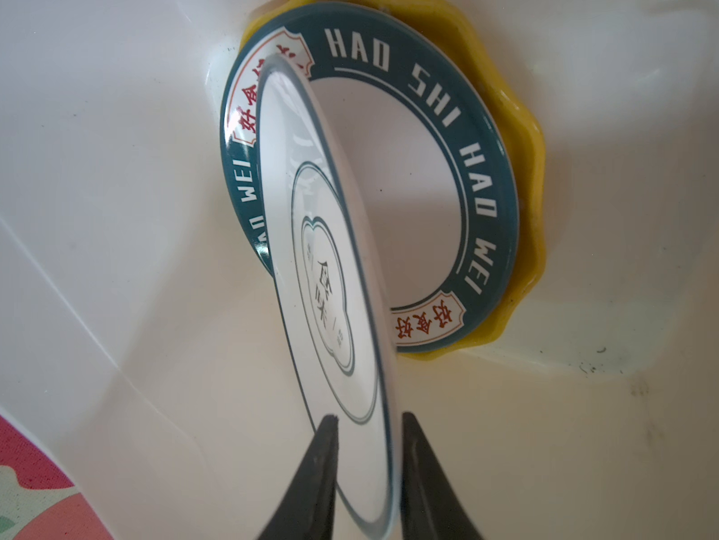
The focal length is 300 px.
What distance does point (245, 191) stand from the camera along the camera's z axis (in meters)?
0.17

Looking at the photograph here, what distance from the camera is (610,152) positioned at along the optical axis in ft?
0.37

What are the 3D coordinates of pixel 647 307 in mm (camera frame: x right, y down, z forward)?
(132, 16, 137)

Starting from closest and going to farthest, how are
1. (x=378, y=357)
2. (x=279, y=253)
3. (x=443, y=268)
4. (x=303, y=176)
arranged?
(x=378, y=357), (x=303, y=176), (x=443, y=268), (x=279, y=253)

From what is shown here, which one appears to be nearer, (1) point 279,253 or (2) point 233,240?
(1) point 279,253

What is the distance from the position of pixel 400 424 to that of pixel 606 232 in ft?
0.39

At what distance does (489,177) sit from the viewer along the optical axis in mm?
112

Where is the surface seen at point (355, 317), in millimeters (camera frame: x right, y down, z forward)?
(-1, 14, 101)

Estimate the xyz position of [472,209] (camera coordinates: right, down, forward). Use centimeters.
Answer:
(4.6, -2.3, 12.2)

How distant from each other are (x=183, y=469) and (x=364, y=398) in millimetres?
132

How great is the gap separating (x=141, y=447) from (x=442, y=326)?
0.604ft

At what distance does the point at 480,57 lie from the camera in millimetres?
102

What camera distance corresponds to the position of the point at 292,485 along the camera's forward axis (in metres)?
0.07

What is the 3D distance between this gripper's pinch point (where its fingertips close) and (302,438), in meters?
0.09

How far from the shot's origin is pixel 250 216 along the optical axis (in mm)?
178

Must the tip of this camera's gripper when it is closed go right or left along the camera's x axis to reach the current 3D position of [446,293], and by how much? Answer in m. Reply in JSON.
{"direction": "right", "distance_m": 0.041}

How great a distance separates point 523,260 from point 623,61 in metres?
0.07

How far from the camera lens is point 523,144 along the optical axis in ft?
0.35

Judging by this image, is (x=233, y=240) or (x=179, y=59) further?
(x=233, y=240)

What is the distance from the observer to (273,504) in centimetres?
14.7

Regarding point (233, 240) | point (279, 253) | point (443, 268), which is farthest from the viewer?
point (233, 240)

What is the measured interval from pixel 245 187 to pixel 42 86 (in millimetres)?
96

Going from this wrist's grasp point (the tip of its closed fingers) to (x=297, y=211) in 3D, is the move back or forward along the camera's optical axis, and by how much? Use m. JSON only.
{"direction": "forward", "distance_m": 0.034}

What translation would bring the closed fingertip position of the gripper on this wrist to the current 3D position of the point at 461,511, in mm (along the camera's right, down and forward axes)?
(19, -3, -35)

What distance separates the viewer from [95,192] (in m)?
0.17

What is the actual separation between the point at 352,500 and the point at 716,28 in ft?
0.63

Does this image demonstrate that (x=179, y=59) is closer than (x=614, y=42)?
No
